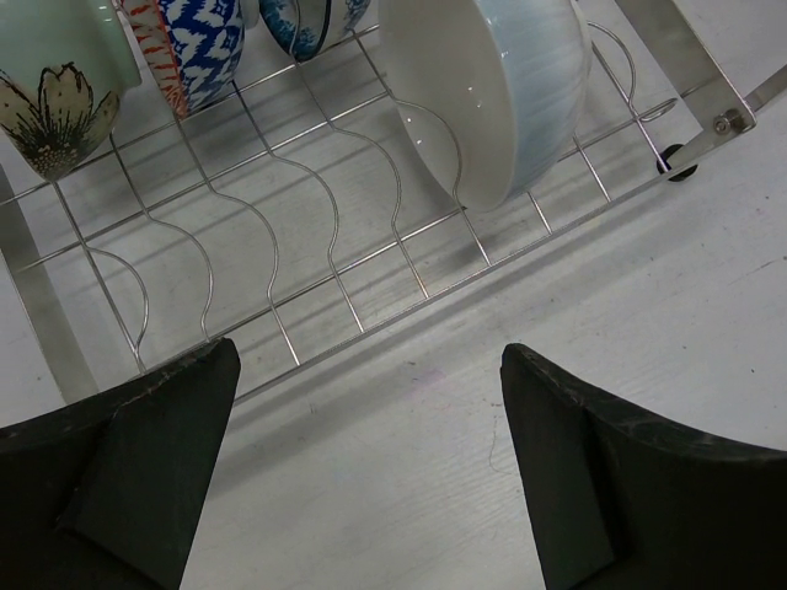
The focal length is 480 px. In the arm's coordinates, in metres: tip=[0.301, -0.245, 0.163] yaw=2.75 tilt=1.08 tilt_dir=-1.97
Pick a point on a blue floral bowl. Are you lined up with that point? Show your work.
Blue floral bowl: pixel (328, 21)
Spot straight below the gripper: (372, 373)
Error right in the image ≈ -0.022 m
Error up in the image ≈ 0.163 m
Image right, in the arm's axes = (cos(yaw), sin(yaw)) = (cos(2.75), sin(2.75)) = (-0.924, 0.382)
Image up, in the arm's axes = (-sin(yaw), cos(yaw)) = (-0.382, -0.924)
Move = error right × image right + error up × image up = -0.022 × (-0.924, 0.382) + 0.163 × (-0.382, -0.924) = (-0.042, -0.159) m
New position = tip + move = (0.301, -0.245) + (-0.042, -0.159) = (0.259, -0.404) m
Distance to move = √((-0.042)² + (-0.159)²) = 0.164 m
Lined up (within 0.02 m)? 0.164 ≥ 0.02, so no
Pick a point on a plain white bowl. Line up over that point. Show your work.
Plain white bowl: pixel (498, 66)
Spot straight below the gripper: (372, 373)
Error right in the image ≈ 0.046 m
Error up in the image ≈ 0.104 m
Image right, in the arm's axes = (cos(yaw), sin(yaw)) = (cos(2.75), sin(2.75)) = (-0.924, 0.382)
Image up, in the arm's axes = (-sin(yaw), cos(yaw)) = (-0.382, -0.924)
Move = error right × image right + error up × image up = 0.046 × (-0.924, 0.382) + 0.104 × (-0.382, -0.924) = (-0.082, -0.079) m
New position = tip + move = (0.301, -0.245) + (-0.082, -0.079) = (0.219, -0.324) m
Distance to move = √((-0.082)² + (-0.079)²) = 0.114 m
Lined up before moving (within 0.02 m)? 0.114 ≥ 0.02, so no
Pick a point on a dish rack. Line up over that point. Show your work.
Dish rack: pixel (279, 221)
Spot straight below the gripper: (372, 373)
Error right in the image ≈ -0.061 m
Error up in the image ≈ 0.096 m
Image right, in the arm's axes = (cos(yaw), sin(yaw)) = (cos(2.75), sin(2.75)) = (-0.924, 0.382)
Image up, in the arm's axes = (-sin(yaw), cos(yaw)) = (-0.382, -0.924)
Move = error right × image right + error up × image up = -0.061 × (-0.924, 0.382) + 0.096 × (-0.382, -0.924) = (0.020, -0.112) m
New position = tip + move = (0.301, -0.245) + (0.020, -0.112) = (0.321, -0.357) m
Distance to move = √(0.020² + (-0.112)²) = 0.114 m
Lined up before moving (within 0.02 m)? 0.114 ≥ 0.02, so no
